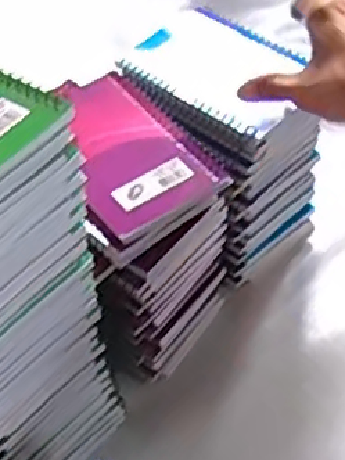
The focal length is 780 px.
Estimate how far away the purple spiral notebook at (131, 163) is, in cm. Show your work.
Opposite edges: (62, 83), (155, 227)
Physical span ≈ 11.4 cm
Apparent span = √((155 - 62)² + (227 - 83)²) = 171 px
Depth = focal length × physical span / apparent span = 780 × 11.4 / 171 = 52.0 cm
